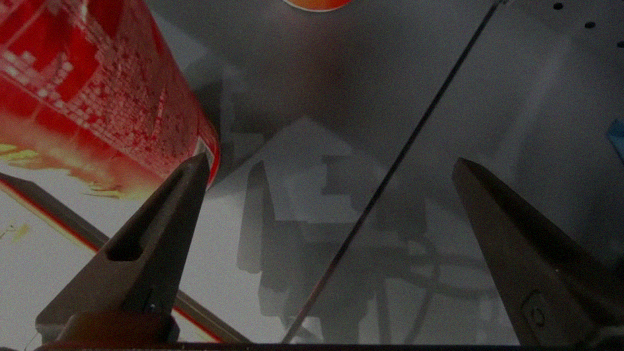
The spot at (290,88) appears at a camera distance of 20.1 cm.
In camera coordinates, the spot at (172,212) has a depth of 8.8 cm.
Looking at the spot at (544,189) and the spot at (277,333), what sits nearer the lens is the spot at (277,333).
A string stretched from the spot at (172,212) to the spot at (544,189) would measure 21.4 cm.
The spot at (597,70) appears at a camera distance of 21.5 cm.
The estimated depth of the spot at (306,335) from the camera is 16.3 cm.
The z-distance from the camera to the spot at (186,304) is 16.3 cm.
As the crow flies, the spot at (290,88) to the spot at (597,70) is 20.7 cm.
